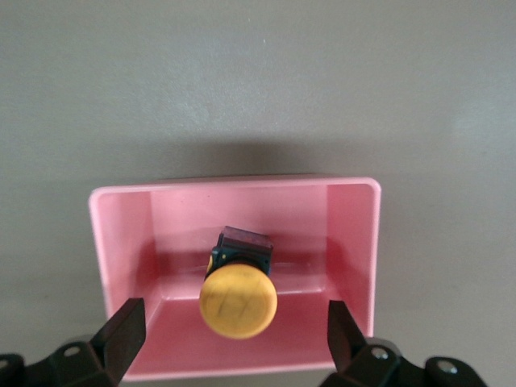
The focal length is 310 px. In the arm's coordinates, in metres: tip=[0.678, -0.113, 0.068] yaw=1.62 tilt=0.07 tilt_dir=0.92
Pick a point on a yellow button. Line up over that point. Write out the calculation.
Yellow button: pixel (239, 297)
Spot straight below the gripper: (239, 308)
Gap right in the image: about 0.000 m
Gap up in the image: about 0.011 m
Image right, in the arm's axes = (cos(yaw), sin(yaw)) = (cos(1.62), sin(1.62)) = (-0.049, 0.999)
Image up, in the arm's axes = (-sin(yaw), cos(yaw)) = (-0.999, -0.049)
Move = gap right * image right + gap up * image up = 0.000 * (-0.049, 0.999) + 0.011 * (-0.999, -0.049) = (-0.011, -0.001) m
New position = tip + move = (0.678, -0.113) + (-0.011, -0.001) = (0.667, -0.114) m
Length of the move = sqrt((-0.011)^2 + (-0.001)^2) = 0.011 m
Lined up before moving (within 0.02 m)? 0.011 < 0.02, so yes
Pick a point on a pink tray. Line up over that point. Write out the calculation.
Pink tray: pixel (156, 231)
Spot straight below the gripper: (239, 308)
Gap right in the image: about -0.059 m
Gap up in the image: about 0.023 m
Image right, in the arm's axes = (cos(yaw), sin(yaw)) = (cos(1.62), sin(1.62)) = (-0.049, 0.999)
Image up, in the arm's axes = (-sin(yaw), cos(yaw)) = (-0.999, -0.049)
Move = gap right * image right + gap up * image up = -0.059 * (-0.049, 0.999) + 0.023 * (-0.999, -0.049) = (-0.020, -0.060) m
New position = tip + move = (0.678, -0.113) + (-0.020, -0.060) = (0.658, -0.173) m
Length of the move = sqrt((-0.020)^2 + (-0.060)^2) = 0.063 m
Lined up before moving (within 0.02 m)? 0.063 >= 0.02, so no
